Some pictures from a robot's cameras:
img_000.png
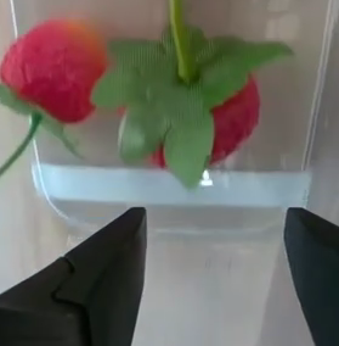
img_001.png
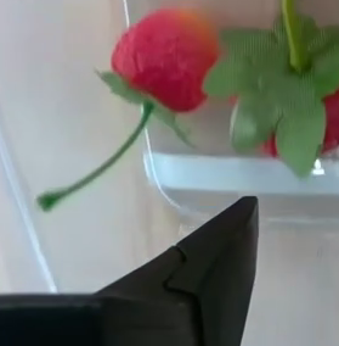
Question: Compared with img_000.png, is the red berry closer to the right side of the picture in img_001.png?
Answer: yes

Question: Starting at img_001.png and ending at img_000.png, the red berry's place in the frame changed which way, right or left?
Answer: left

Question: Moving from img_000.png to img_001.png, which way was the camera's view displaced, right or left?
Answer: left

